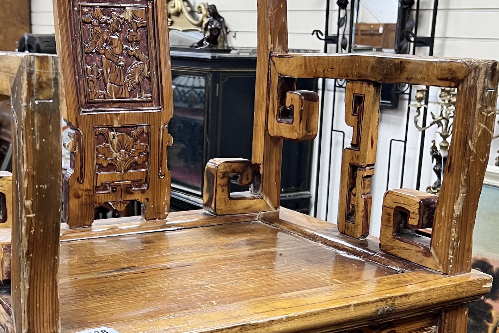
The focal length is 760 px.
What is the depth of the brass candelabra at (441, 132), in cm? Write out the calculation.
Edges: (440, 87), (433, 193)
Actual size ~ 36.8 cm
Size in the image = sqrt((440 - 433)**2 + (193 - 87)**2) = 106 px
Distance = focal length * actual size / size in the image = 760 * 36.8 / 106 = 263.8 cm
